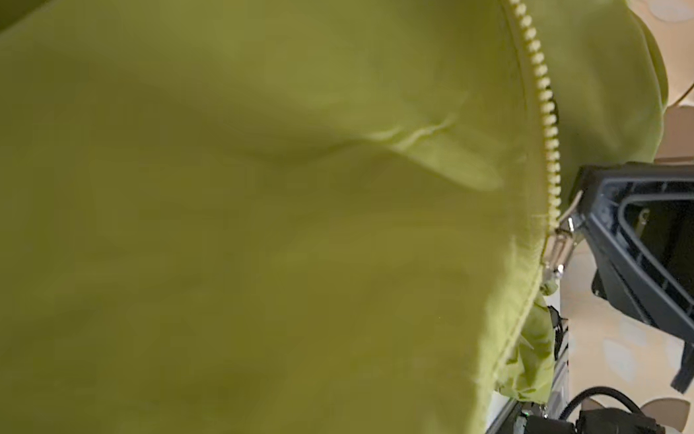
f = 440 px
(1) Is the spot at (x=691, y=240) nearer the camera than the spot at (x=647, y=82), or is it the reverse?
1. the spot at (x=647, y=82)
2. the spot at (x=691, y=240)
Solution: 2. the spot at (x=691, y=240)
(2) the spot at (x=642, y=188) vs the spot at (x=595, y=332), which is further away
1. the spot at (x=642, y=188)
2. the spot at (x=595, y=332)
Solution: 2. the spot at (x=595, y=332)
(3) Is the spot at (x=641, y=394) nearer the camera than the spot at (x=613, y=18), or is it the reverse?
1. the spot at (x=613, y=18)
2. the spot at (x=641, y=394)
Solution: 1. the spot at (x=613, y=18)
